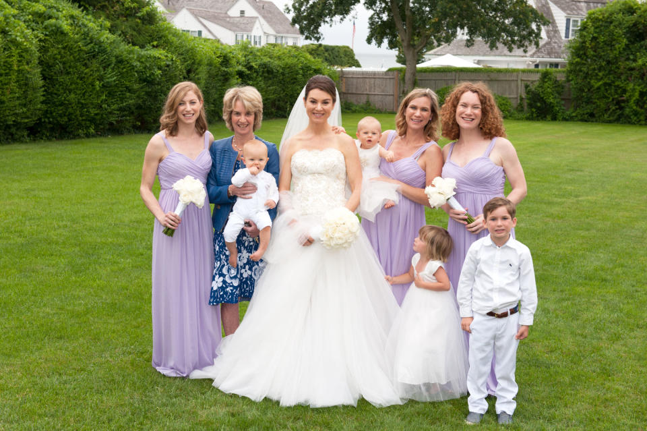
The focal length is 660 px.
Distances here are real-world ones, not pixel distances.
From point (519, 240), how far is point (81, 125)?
14.0 meters

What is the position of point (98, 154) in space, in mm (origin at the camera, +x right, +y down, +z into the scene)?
(-5638, -1517, 16547)

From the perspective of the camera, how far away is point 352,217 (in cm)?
468

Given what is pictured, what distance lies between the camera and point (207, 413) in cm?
454

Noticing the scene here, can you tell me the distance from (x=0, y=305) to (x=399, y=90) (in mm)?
31730

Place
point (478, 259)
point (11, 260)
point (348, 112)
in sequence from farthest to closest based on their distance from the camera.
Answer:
point (348, 112), point (11, 260), point (478, 259)

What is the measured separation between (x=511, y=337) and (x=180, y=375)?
253cm

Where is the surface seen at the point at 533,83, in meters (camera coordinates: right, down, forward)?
(10.19, -6.41, 32.12)

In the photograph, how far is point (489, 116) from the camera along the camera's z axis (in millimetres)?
4852

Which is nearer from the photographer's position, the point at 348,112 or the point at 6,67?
the point at 6,67

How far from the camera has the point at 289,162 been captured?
5.13 m

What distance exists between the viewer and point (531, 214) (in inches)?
454

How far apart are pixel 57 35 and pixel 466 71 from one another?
22.9 meters

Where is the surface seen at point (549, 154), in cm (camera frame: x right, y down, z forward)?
(660, -179, 1931)

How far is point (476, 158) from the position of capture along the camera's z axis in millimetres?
4867

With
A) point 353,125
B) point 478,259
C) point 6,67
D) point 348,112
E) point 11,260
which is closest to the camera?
point 478,259

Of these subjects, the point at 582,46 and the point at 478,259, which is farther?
the point at 582,46

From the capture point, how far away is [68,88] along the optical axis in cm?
1794

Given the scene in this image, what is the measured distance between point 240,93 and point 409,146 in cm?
140

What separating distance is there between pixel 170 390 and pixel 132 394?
0.28m

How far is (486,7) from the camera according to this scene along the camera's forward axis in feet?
112

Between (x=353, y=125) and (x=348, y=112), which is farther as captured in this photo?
(x=348, y=112)

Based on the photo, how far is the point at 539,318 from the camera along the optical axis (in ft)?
22.4
